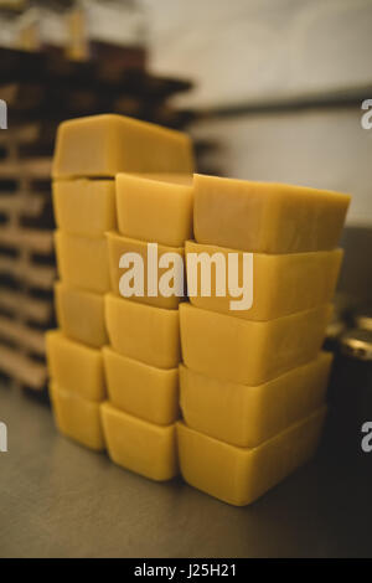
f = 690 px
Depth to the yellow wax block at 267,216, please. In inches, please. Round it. 30 inches
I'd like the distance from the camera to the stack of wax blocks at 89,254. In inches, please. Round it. 37 inches
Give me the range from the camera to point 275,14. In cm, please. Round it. 113 centimetres
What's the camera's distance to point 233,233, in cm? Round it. 79 centimetres
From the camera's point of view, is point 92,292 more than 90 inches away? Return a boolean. false
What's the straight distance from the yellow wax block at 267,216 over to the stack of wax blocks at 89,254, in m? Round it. 0.29 metres
